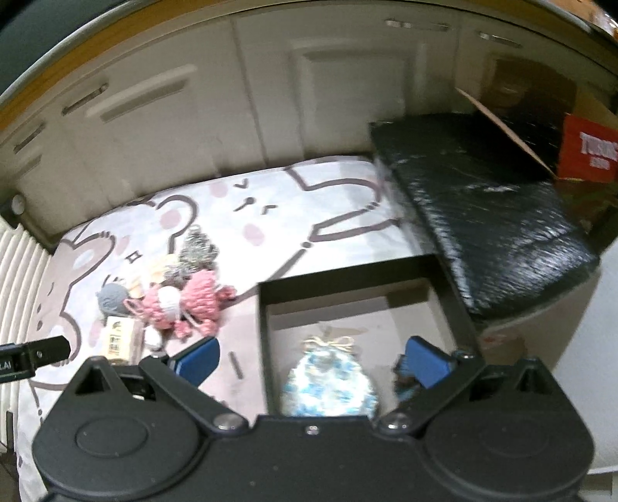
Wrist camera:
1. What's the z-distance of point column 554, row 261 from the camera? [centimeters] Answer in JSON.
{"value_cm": 27.9}
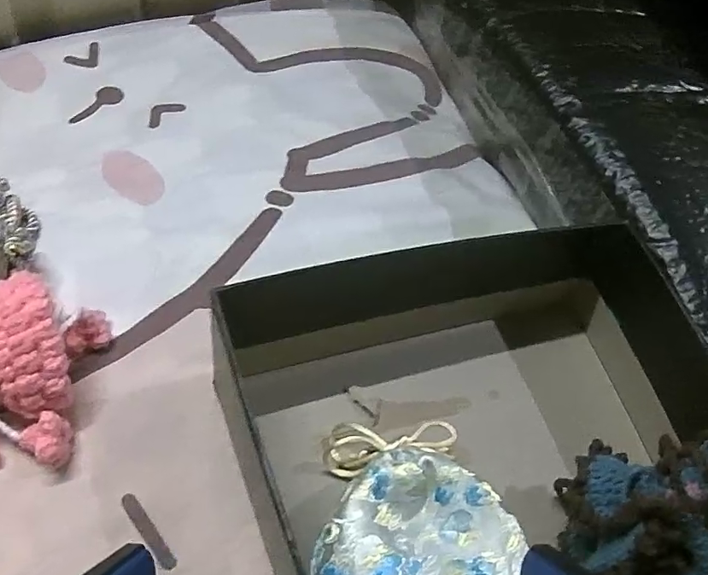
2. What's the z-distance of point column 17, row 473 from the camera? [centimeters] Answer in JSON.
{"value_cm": 25.6}
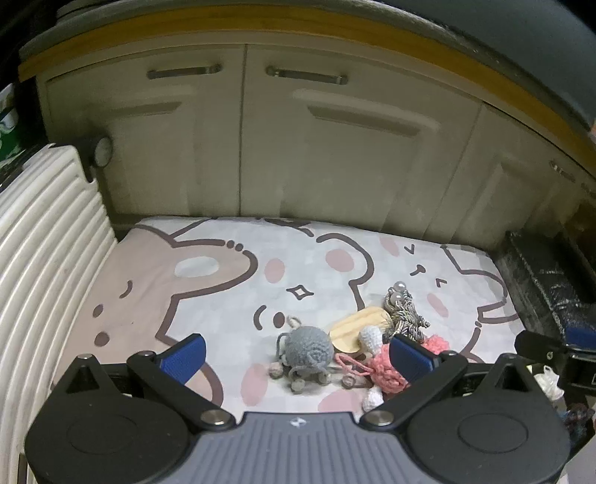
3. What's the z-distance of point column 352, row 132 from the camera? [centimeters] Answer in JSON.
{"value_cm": 37.5}
